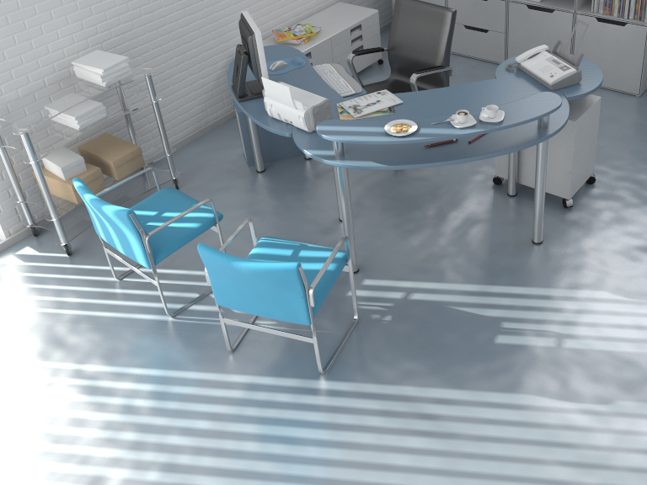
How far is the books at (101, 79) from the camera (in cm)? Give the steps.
Edges: (74, 72), (130, 72)
True size ≈ 33.3 cm
Size in the image = 130 − 74 = 56 px
Focal length ≈ 750 px
Depth = focal length × true size ÷ size in the image = 750 × 33.3 ÷ 56 = 446.0 cm
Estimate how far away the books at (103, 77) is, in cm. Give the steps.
Edges: (73, 71), (130, 71)
True size ≈ 33.1 cm
Size in the image = 130 − 73 = 57 px
Depth = focal length × true size ÷ size in the image = 750 × 33.1 ÷ 57 = 435.5 cm
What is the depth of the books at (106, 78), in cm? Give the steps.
Edges: (73, 71), (130, 72)
True size ≈ 33.3 cm
Size in the image = √((130 − 73)² + (72 − 71)²) = 57 px
Depth = focal length × true size ÷ size in the image = 750 × 33.3 ÷ 57 = 438.2 cm
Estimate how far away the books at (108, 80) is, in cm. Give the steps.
Edges: (77, 77), (130, 72)
True size ≈ 31.7 cm
Size in the image = √((130 − 77)² + (77 − 72)²) = 53 px
Depth = focal length × true size ÷ size in the image = 750 × 31.7 ÷ 53 = 448.6 cm
